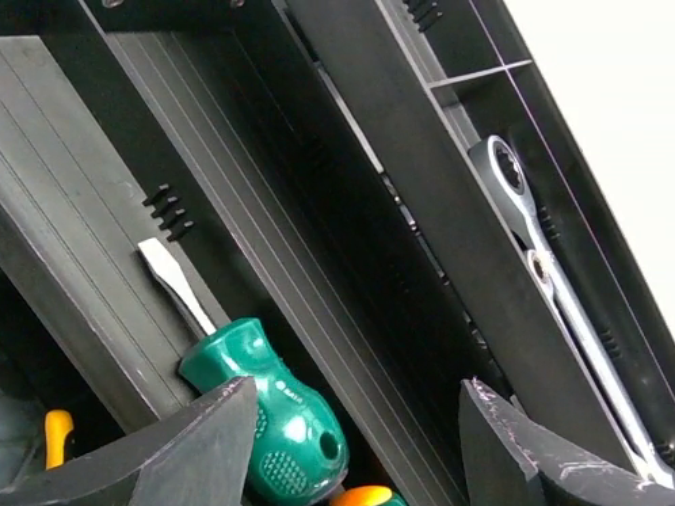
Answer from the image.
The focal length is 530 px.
Operator: Lateral shift needed to align the end effector with the toolbox @ <289, 141>? (Unit: centimetres) Round it. Just the number. Positive means left.
Robot: 3
Operator: I'm aiming for the screwdriver @ <297, 467>: left or right from here?
Robot: left
Operator: What is the forward (approach-axis) distance from the jaw tips to the toolbox @ <289, 141>? (Unit: centimetres) Round it. Just the number.
Robot: 13
